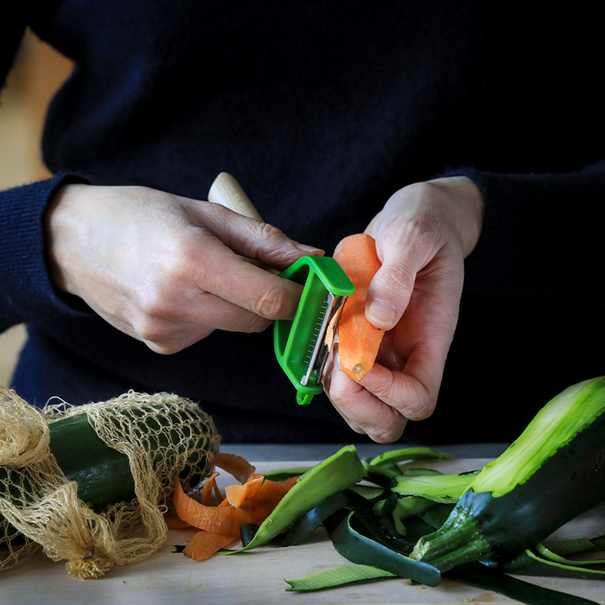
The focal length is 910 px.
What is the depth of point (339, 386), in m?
0.478
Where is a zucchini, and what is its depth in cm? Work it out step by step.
Position in the image: (114, 463)
Opposite edges: (57, 461), (216, 436)
Span in pixels = √((216 - 57)² + (461 - 436)²) = 161 px
Actual span ≈ 8.5 cm
Depth = focal length · actual span / span in pixels = 910 · 8.5 / 161 = 48.0 cm
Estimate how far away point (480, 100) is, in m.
0.626
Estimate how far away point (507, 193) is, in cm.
56.4
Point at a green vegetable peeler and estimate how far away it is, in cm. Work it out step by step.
Position in the image: (312, 305)
Opposite edges: (226, 172), (322, 388)
Span in pixels = √((322 - 226)² + (388 - 172)²) = 236 px
Actual span ≈ 12.2 cm
Depth = focal length · actual span / span in pixels = 910 · 12.2 / 236 = 47.0 cm
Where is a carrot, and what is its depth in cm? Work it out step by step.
Position in the image: (354, 306)
Opposite edges: (358, 233), (358, 380)
Span in pixels = 380 - 233 = 147 px
Actual span ≈ 7.5 cm
Depth = focal length · actual span / span in pixels = 910 · 7.5 / 147 = 46.4 cm
